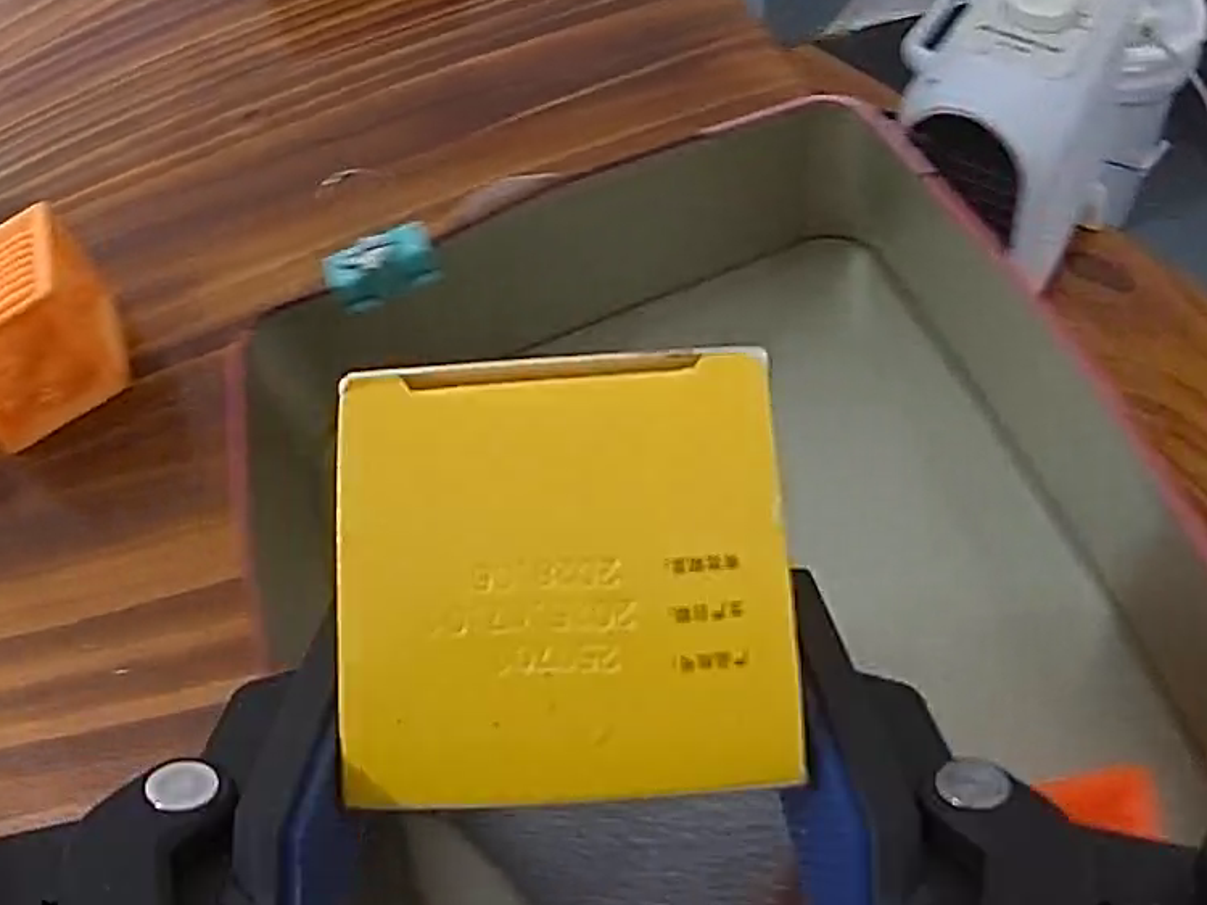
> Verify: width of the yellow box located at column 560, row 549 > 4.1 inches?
No
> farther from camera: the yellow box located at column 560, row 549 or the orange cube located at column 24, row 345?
The orange cube
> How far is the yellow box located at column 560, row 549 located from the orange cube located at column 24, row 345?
~263 millimeters
